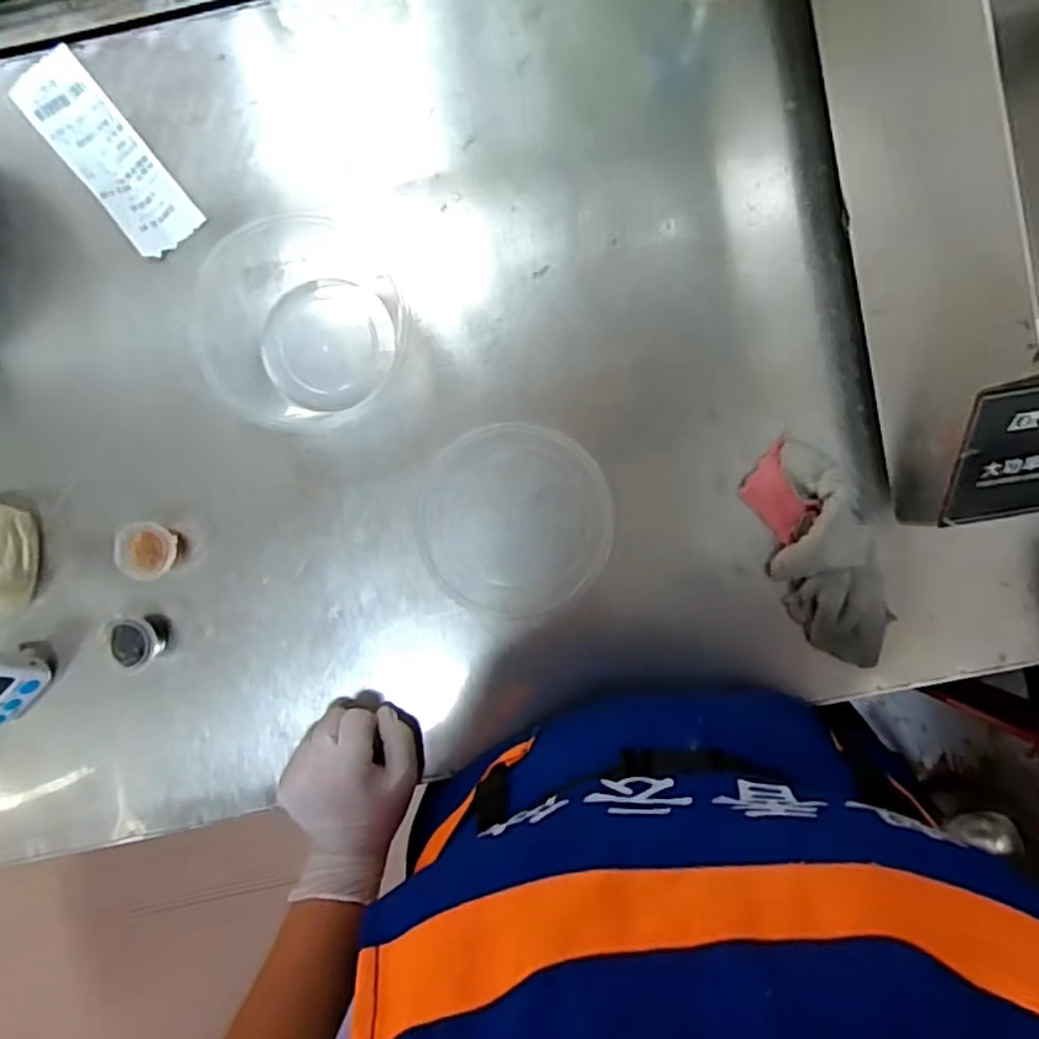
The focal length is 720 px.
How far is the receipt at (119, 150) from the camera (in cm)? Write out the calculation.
Edges: (32, 64), (179, 245)
Real span ≈ 17.7 cm
Span in pixels = √((179 − 32)² + (245 − 64)²) = 233 px
Distance from the camera = focal length × real span / span in pixels = 720 × 17.7 / 233 = 54.7 cm
